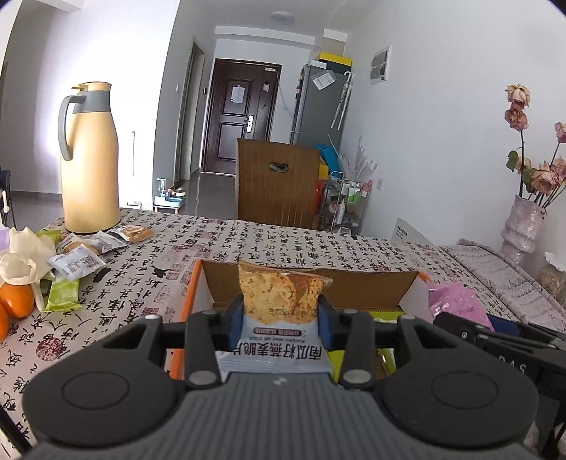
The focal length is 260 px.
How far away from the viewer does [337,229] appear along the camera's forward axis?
85.60 inches

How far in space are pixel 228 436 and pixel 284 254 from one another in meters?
0.484

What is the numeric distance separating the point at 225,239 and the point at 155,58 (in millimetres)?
2545

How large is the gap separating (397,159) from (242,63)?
369.9 centimetres

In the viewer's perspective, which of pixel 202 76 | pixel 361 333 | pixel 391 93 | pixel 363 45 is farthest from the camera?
pixel 202 76

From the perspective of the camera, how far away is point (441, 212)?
1.182 meters

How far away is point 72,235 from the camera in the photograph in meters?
0.377

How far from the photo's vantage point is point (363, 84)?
90.16 inches

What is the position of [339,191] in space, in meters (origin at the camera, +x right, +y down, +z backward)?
(0.466, -0.356, -2.061)

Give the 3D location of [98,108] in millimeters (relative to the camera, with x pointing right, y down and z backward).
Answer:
(-364, -254, -390)

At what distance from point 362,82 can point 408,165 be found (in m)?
1.387

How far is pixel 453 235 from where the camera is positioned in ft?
3.532

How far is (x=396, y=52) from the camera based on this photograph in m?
1.592

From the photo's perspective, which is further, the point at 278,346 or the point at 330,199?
the point at 330,199

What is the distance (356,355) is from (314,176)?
3.929 ft

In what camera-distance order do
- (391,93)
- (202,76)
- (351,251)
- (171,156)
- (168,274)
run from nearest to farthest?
(168,274) → (351,251) → (391,93) → (171,156) → (202,76)

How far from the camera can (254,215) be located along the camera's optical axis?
1.162 metres

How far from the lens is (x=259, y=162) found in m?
1.114

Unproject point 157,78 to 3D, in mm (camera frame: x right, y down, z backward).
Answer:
(-1224, -1560, -2075)

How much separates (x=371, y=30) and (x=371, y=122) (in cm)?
116.5

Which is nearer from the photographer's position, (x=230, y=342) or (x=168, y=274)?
(x=230, y=342)

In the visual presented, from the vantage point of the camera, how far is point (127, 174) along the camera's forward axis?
241.7 centimetres
